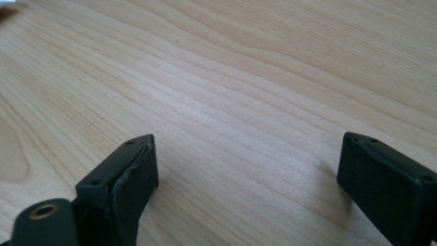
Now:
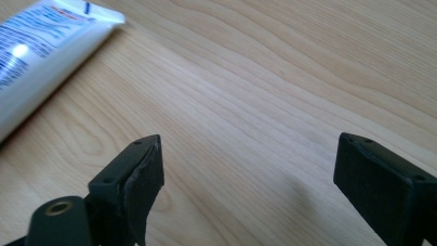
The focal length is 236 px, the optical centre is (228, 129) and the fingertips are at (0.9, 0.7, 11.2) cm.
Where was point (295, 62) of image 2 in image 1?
[192, 30]
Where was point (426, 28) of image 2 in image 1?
out of view
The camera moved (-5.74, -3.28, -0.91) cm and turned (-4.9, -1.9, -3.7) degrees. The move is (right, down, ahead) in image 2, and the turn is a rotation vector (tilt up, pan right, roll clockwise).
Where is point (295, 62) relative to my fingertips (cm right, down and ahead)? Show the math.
In image 1: (192, 30)
Lens distortion: small
With the camera's turn undone = (192, 30) rotated by (4.9, 1.9, 3.7) degrees = (206, 4)
Shift in x = 206 - 295 = -89 px
Pixels from centre = 206 - 228 = -22 px
Depth = (focal length * move right - pixels from centre * move ahead) / shift = (236 * (-5.74) - (-22) * (-0.91)) / (-89) = (-1354.64 - 20.02) / (-89) = -1374.66 / (-89) = 15.4 cm
Right of the camera = (x - centre x) * depth / focal length = (295 - 228) * 15.4 / 236 = 4.4 cm
Down from the camera = (y - centre y) * depth / focal length = (62 - 129) * 15.4 / 236 = -4.4 cm
Offset = (right, down, depth) - fingertips = (4.4, -4.4, 15.4) - (0.9, 0.7, 11.2) = (3.5, -5.1, 4.2) cm
Between the fingers? no
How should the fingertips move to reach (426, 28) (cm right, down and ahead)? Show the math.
In image 1: out of view, so can't triangulate
Depth by eye: about 16.5 cm
Right of the camera: about 14.0 cm
Down from the camera: about -7.1 cm
Offset = (right, down, depth) - fingertips = (14.0, -7.1, 16.5) - (0.9, 0.7, 11.2) = (13.1, -7.8, 5.3) cm
Between the fingers? no
